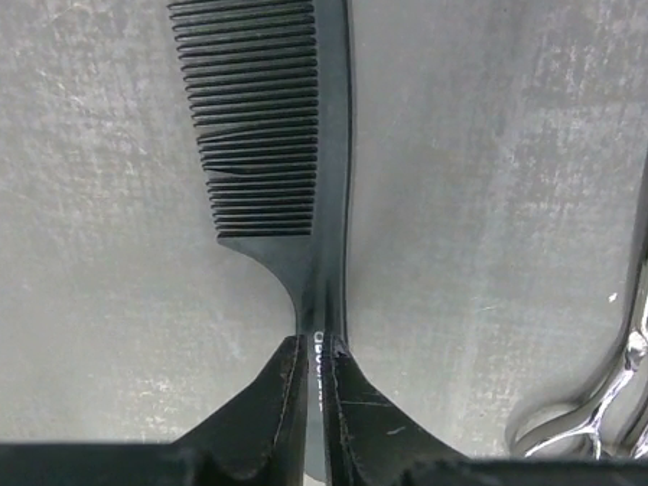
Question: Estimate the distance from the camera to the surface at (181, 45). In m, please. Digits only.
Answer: 0.121

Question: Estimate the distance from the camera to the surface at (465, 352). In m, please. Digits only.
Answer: 0.158

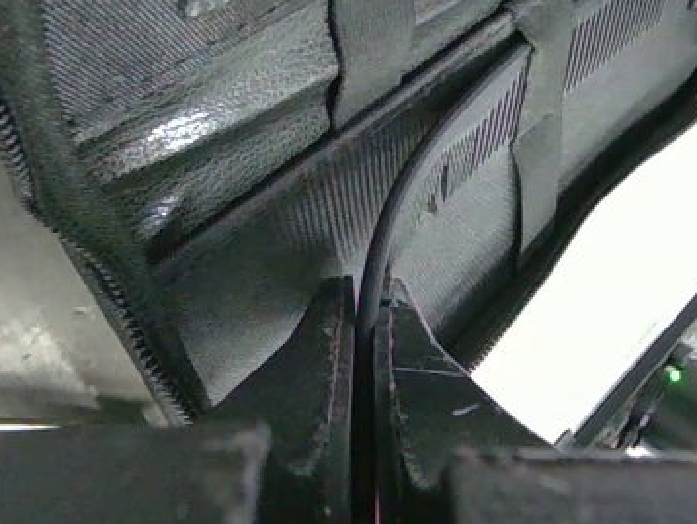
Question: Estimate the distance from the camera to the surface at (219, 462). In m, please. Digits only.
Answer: 0.037

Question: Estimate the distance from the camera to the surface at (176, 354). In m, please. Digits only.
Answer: 0.123

